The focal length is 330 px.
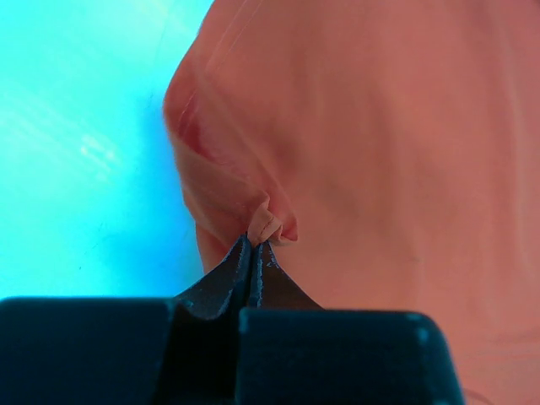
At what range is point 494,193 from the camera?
22.8 cm

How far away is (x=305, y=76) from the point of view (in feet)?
0.536

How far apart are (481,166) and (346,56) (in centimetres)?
12.4

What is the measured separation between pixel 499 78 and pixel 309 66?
4.87 inches

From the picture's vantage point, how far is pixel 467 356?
0.290m

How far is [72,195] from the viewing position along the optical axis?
150 millimetres

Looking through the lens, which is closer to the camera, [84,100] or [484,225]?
[84,100]

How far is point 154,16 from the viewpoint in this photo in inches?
5.33

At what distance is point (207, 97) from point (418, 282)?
0.188 m

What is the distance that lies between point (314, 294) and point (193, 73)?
0.480ft

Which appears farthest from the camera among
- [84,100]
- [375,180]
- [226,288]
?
[375,180]

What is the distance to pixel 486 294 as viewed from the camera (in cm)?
26.2

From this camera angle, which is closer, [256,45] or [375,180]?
[256,45]

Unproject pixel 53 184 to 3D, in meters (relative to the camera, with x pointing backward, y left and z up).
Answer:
(-0.146, 0.096, 0.009)

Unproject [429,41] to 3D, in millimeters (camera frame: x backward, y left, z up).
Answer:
(-174, -86, 87)

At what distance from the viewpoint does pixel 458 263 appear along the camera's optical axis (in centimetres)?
23.8

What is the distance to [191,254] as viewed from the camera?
17.7cm

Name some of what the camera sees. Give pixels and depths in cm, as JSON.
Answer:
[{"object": "orange t-shirt", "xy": [380, 152], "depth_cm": 18.9}]
